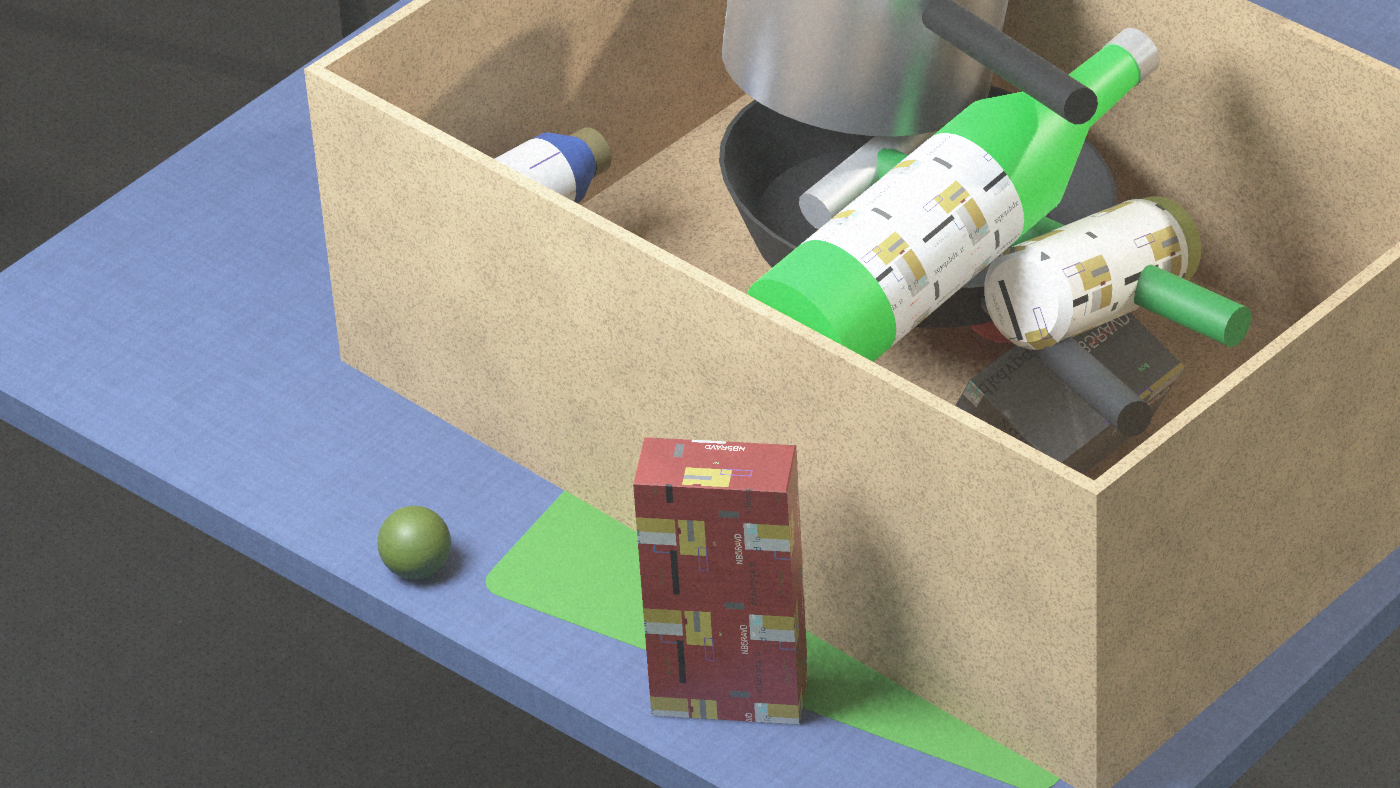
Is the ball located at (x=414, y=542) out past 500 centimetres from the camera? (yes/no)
no
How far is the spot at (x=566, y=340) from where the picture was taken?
281 centimetres
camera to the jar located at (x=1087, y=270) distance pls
276 centimetres
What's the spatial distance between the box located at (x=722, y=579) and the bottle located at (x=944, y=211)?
24 centimetres
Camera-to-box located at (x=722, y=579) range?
266 centimetres
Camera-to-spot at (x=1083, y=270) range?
276 centimetres
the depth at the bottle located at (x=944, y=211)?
271 centimetres
